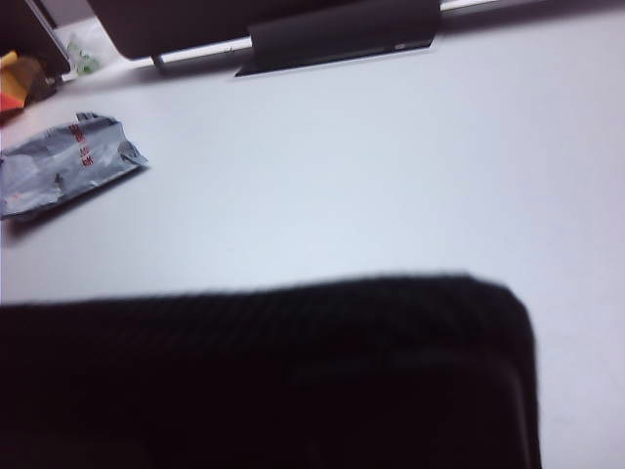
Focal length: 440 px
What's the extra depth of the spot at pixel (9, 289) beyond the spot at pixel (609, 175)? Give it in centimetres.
16.9 centimeters
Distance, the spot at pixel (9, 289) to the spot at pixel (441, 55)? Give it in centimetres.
65.4 centimeters
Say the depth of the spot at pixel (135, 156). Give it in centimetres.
68.2 centimeters
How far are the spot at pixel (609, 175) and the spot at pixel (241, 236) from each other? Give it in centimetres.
34.8 centimeters
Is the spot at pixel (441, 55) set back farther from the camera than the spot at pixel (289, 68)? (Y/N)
N
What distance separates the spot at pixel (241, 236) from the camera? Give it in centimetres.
47.7 centimeters
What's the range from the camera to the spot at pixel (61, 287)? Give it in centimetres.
51.4 centimeters
